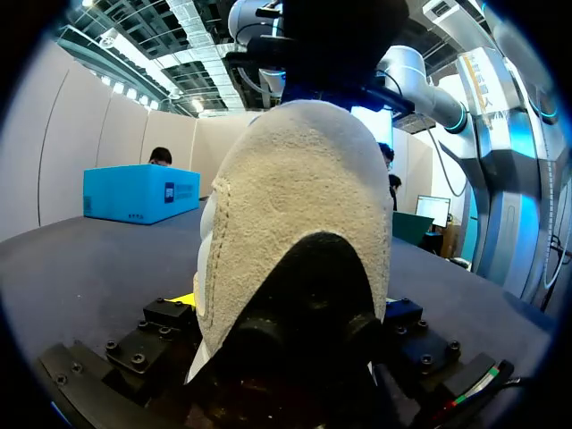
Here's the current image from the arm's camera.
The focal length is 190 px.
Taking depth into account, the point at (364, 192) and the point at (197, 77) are 567.4 centimetres apart.
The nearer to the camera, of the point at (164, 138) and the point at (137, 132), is the point at (137, 132).
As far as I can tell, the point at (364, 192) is 5.6 centimetres from the camera.
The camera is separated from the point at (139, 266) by 17.2 centimetres.
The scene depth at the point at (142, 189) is 34.2 centimetres.
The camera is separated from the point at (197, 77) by 360.1 centimetres.
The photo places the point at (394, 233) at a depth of 84.8 centimetres.
